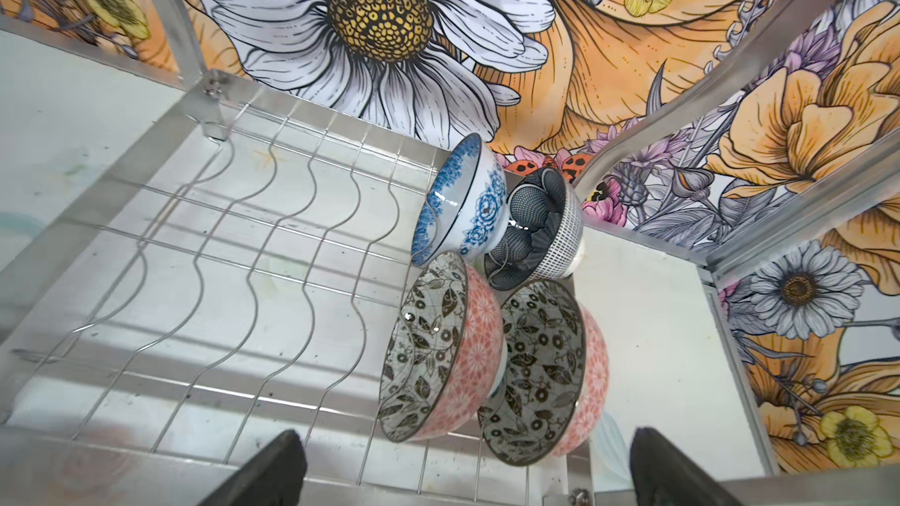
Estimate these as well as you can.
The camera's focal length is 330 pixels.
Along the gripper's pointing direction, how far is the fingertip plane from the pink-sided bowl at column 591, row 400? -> Close to 7.1 cm.
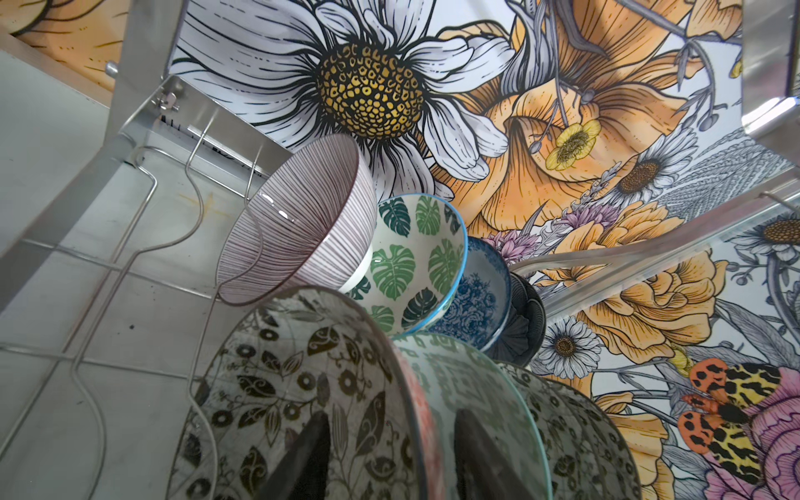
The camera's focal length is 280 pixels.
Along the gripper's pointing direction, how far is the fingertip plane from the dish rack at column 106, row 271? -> Close to 8.0 cm.
